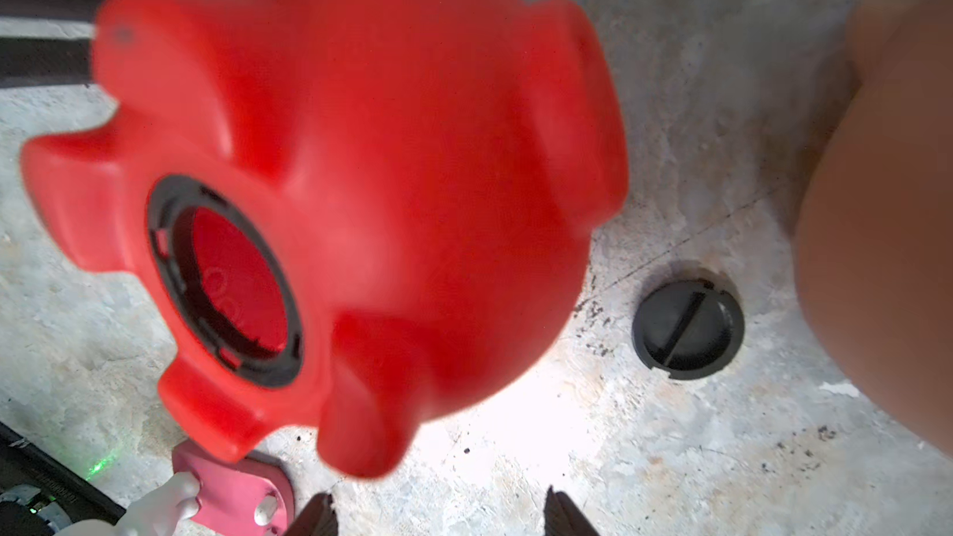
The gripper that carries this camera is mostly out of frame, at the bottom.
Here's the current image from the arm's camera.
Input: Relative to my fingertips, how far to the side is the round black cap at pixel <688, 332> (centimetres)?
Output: right: 9.3 centimetres
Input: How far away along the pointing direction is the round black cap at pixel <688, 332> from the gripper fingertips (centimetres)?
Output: 6.0 centimetres
